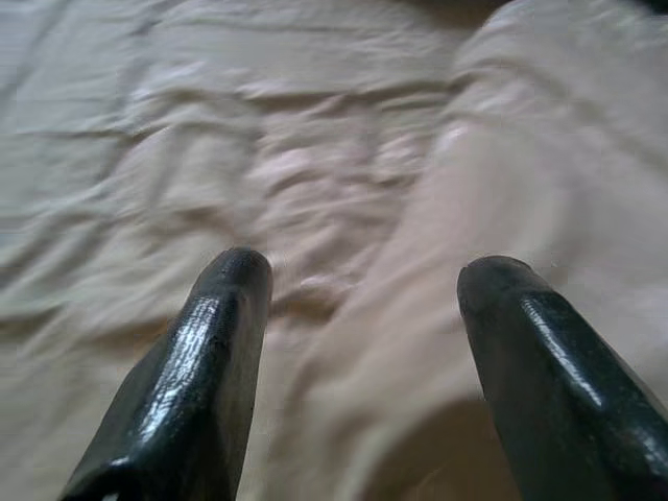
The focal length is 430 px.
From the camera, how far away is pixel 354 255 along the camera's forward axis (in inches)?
14.45

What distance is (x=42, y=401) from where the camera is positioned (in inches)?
10.88

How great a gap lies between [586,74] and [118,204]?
448 millimetres

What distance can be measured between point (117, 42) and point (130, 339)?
45.8cm

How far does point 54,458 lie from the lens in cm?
25.7

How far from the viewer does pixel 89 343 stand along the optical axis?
0.301 m

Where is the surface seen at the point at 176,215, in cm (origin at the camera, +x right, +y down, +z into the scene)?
(-14.7, -3.3, 38.3)

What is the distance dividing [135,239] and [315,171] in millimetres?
186

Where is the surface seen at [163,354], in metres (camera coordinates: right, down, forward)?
(-0.026, 0.015, 0.062)

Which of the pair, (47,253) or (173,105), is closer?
(47,253)

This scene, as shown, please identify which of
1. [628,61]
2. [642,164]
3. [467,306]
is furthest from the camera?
[628,61]

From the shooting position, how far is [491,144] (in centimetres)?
33.0

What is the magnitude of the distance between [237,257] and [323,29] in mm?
620

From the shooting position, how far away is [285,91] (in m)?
0.518

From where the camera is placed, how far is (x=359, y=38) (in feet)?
2.001

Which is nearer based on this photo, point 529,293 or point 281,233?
point 529,293

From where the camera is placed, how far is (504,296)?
0.081 metres

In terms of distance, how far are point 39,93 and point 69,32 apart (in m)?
0.146

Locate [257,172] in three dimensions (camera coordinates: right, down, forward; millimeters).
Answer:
(-83, -81, 431)

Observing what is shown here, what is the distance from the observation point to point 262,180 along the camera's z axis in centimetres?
42.4

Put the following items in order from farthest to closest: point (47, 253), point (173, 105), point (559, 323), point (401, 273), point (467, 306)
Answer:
point (173, 105) > point (47, 253) > point (401, 273) > point (467, 306) > point (559, 323)

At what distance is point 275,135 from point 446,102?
21.9 centimetres

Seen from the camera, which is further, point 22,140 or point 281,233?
point 22,140
